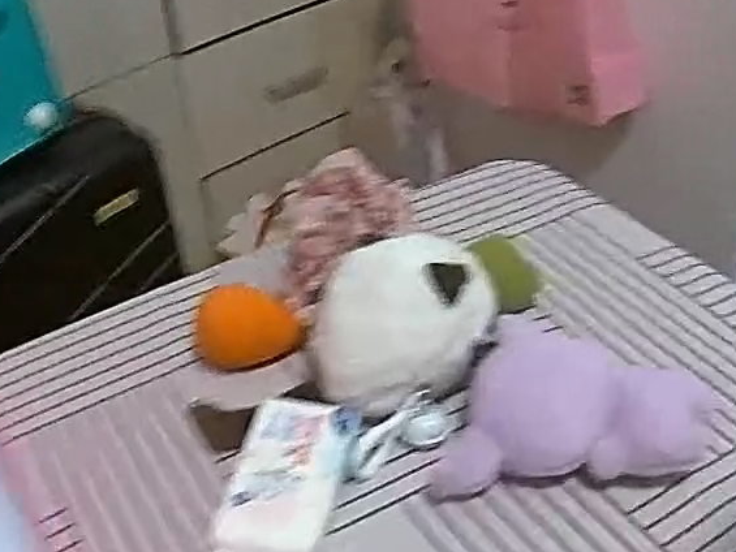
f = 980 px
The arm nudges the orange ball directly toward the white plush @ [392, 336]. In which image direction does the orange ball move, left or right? right
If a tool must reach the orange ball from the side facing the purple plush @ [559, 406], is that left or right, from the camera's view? right
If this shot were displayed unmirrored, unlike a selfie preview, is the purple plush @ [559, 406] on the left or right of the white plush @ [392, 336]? right
